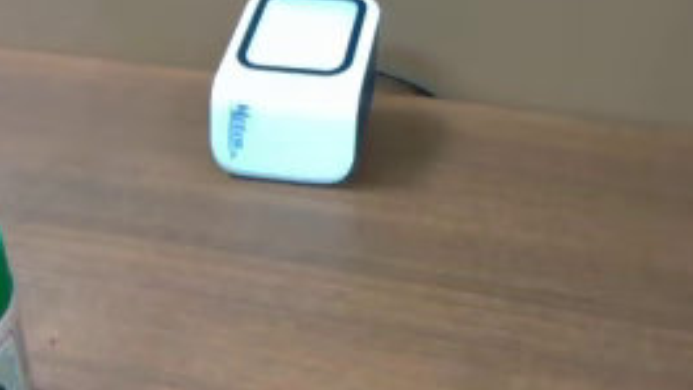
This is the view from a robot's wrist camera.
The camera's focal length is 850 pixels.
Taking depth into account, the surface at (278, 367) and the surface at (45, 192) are 210 millimeters apart.
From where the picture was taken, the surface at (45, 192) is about 515 millimeters away.
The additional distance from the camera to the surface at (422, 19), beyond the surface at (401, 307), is 194 millimeters.
